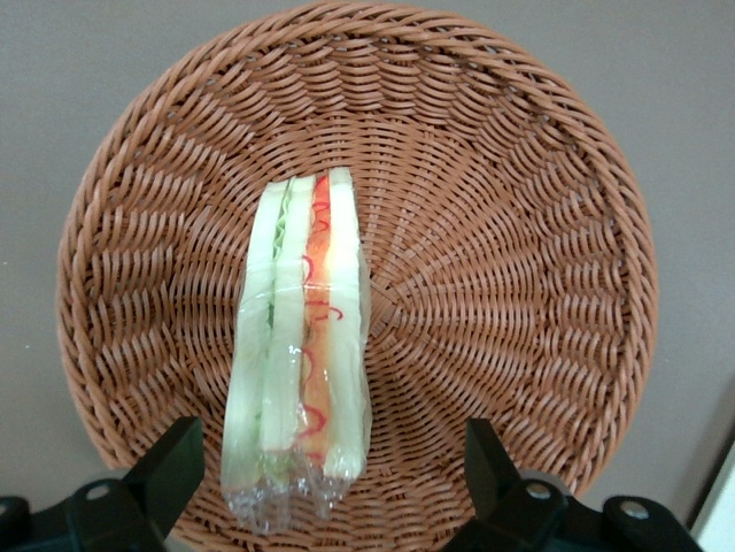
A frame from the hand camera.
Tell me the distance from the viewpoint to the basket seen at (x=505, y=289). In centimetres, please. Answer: I'd estimate 26.1 centimetres.
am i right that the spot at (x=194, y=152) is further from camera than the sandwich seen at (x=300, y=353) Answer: yes
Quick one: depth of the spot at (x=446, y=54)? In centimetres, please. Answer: I'd estimate 20.8 centimetres.
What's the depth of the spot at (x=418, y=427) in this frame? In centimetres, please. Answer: Estimated at 26.9 centimetres.
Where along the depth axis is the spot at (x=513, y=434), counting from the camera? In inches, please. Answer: Roughly 10.2 inches.
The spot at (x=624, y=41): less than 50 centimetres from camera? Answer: yes
